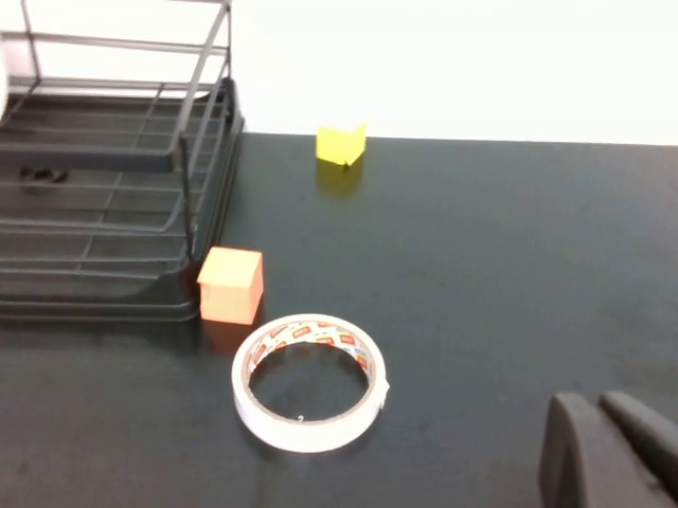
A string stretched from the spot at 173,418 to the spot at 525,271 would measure 11 in.
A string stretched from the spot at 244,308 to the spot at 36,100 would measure 14 in.
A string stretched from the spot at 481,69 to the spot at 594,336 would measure 12 in.
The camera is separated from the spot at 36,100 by 25 in.
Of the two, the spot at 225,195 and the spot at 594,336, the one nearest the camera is the spot at 594,336.
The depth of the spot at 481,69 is 26 in.
